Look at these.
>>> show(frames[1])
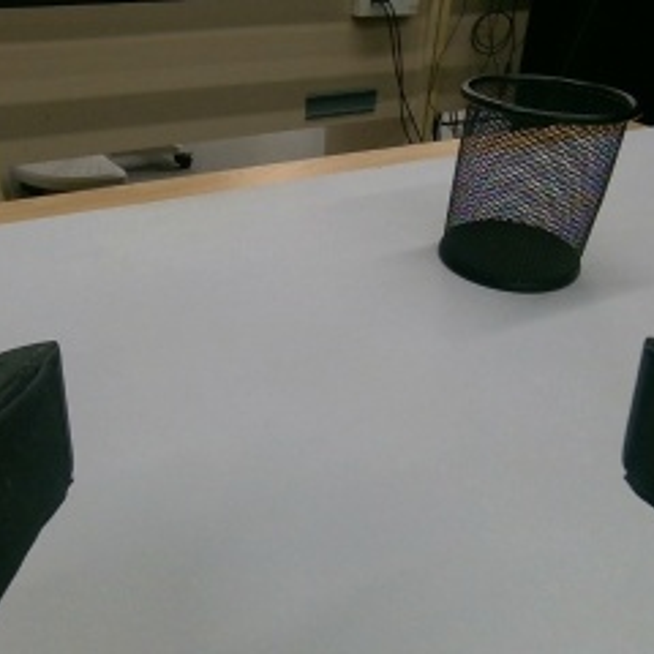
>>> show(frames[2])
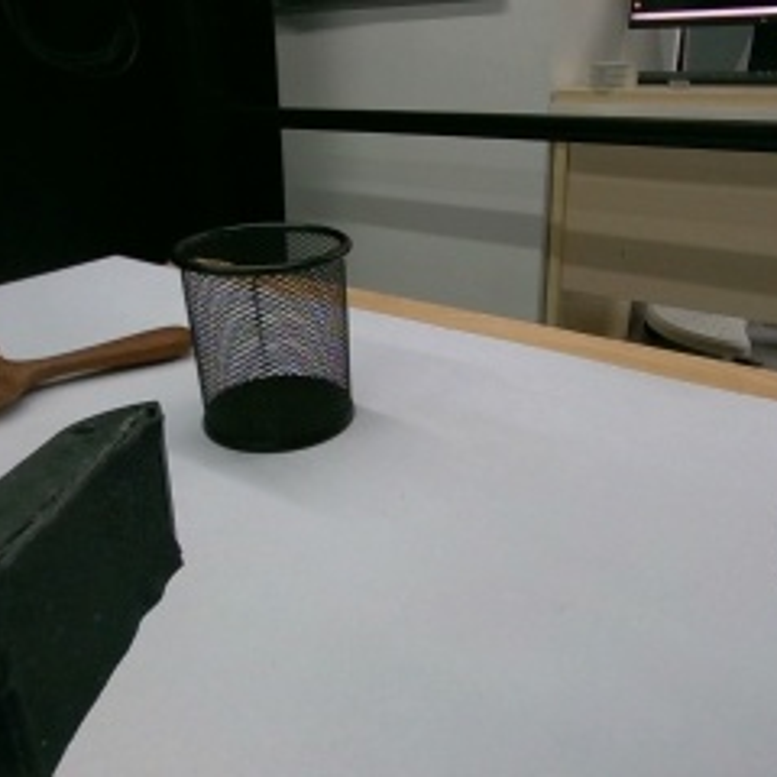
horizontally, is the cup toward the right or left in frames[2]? Left.
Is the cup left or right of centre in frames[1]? Right.
